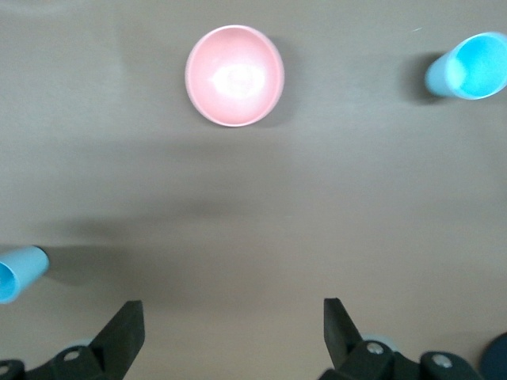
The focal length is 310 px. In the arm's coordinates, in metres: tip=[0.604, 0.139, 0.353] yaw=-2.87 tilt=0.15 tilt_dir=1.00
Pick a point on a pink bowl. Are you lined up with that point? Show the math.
Pink bowl: at (234, 65)
Spot straight below the gripper: (269, 181)
Offset right in the picture ≈ -0.051 m
Offset up in the picture ≈ 0.182 m
Picture right, in the arm's axes = (cos(yaw), sin(yaw)) = (cos(-2.87), sin(-2.87)) = (-0.963, -0.268)
Picture up, in the arm's axes = (-sin(yaw), cos(yaw)) = (0.268, -0.963)
Move = offset right × picture right + offset up × picture up = -0.051 × (-0.963, -0.268) + 0.182 × (0.268, -0.963) = (0.098, -0.162) m
Target = tip + move = (0.604, 0.139) + (0.098, -0.162) = (0.702, -0.023) m
Length of the move = √(0.098² + (-0.162)²) = 0.189 m
Lined up (within 0.02 m)? 0.189 ≥ 0.02, so no
